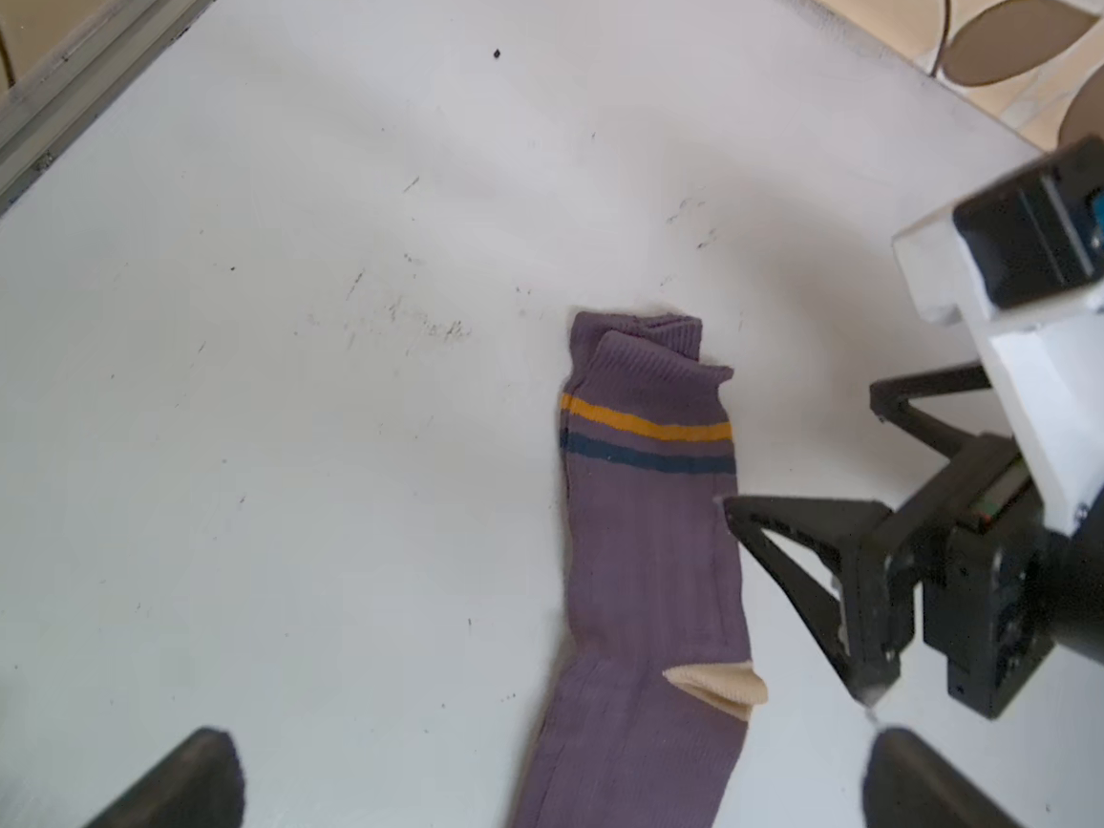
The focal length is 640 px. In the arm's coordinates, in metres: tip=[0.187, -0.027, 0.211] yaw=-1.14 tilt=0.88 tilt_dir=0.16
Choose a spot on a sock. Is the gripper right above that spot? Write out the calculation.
Sock: pixel (643, 732)
Going straight down, the gripper lands at: (400, 704)
Error right in the image: about 0.109 m
Error up in the image: about -0.012 m
Image right, in the arm's axes = (cos(yaw), sin(yaw)) = (cos(-1.14), sin(-1.14)) = (0.418, -0.909)
Image up, in the arm's axes = (-sin(yaw), cos(yaw)) = (0.909, 0.418)
Move = error right * image right + error up * image up = 0.109 * (0.418, -0.909) + (-0.012) * (0.909, 0.418) = (0.035, -0.104) m
Goal = tip + move = (0.187, -0.027) + (0.035, -0.104) = (0.222, -0.131) m
Length of the move = sqrt(0.035^2 + (-0.104)^2) = 0.110 m
Lined up (within 0.02 m)? 0.110 >= 0.02, so no
